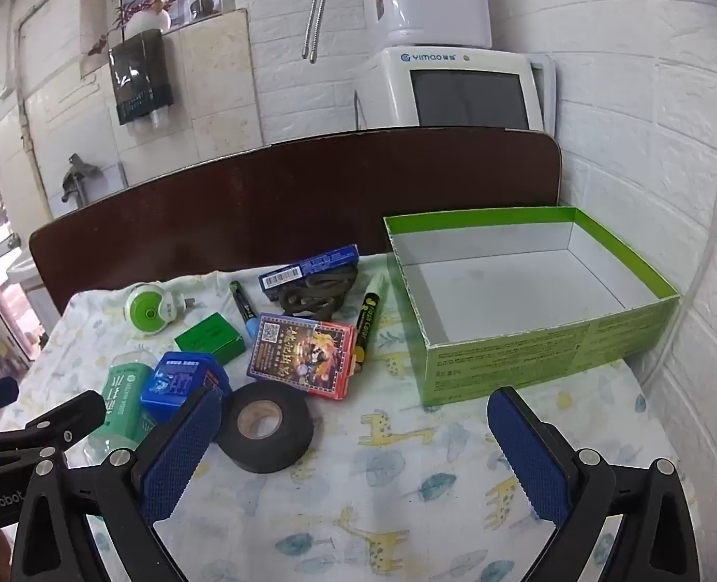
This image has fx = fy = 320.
- the point at <426, 386> observed depth: 21.6 cm
- estimated depth of the point at <312, 489>: 18.3 cm
- farther target (the point at <256, 86>, the point at <387, 458>): the point at <256, 86>
- range to the point at <485, 455>: 18.9 cm
